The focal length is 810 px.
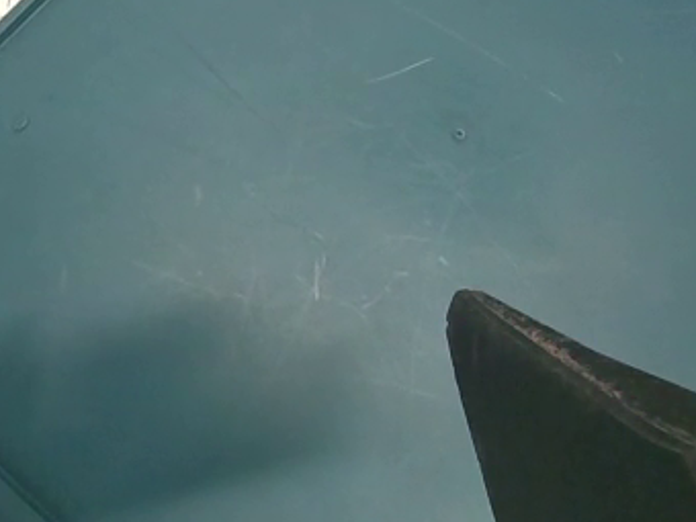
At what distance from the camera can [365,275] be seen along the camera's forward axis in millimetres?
220

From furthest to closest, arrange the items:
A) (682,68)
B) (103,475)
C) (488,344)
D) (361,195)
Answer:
(682,68) > (361,195) > (103,475) > (488,344)

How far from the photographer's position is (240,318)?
0.695 feet

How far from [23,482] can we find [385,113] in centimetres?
13.7

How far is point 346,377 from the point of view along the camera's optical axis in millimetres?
215

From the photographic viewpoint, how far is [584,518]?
0.340ft

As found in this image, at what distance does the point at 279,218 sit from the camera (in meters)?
0.22

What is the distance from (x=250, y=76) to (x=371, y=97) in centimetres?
3.4

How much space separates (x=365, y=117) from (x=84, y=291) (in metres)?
0.09

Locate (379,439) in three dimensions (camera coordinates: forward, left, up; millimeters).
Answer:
(215, -8, -46)

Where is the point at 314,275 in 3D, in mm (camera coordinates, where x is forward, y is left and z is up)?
(217, 9, -4)

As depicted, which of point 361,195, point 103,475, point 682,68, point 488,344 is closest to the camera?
point 488,344

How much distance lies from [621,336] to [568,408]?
13.2 cm

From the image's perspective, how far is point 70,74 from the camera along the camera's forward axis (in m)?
0.21

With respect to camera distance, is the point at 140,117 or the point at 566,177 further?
the point at 566,177

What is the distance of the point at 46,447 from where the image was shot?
0.20 m

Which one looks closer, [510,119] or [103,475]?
[103,475]

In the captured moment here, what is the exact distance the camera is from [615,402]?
0.10 m

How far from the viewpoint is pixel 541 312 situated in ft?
0.75

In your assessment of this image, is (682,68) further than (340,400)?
Yes

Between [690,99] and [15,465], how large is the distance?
0.697ft

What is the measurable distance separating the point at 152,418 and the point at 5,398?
0.04m

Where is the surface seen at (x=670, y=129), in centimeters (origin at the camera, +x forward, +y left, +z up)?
(24.2, -9.1, 3.8)
